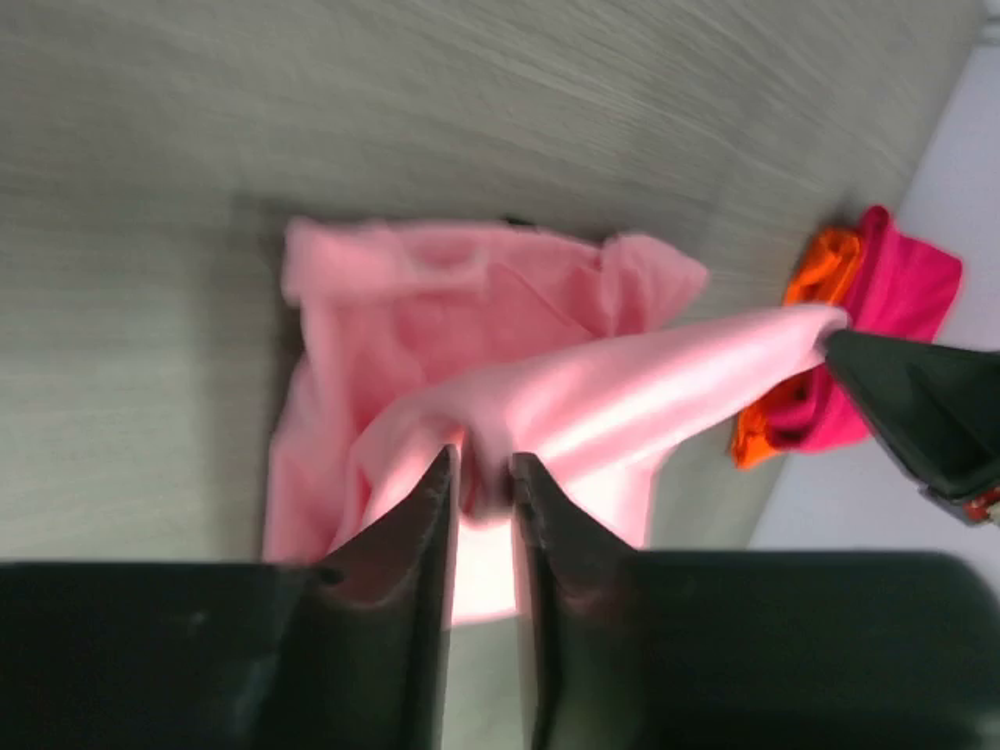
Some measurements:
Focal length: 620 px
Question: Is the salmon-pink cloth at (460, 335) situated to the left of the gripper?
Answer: Yes.

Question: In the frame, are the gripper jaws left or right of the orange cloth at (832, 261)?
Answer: Left.

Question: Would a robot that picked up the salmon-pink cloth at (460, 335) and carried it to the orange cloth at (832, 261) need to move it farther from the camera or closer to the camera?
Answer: Farther.

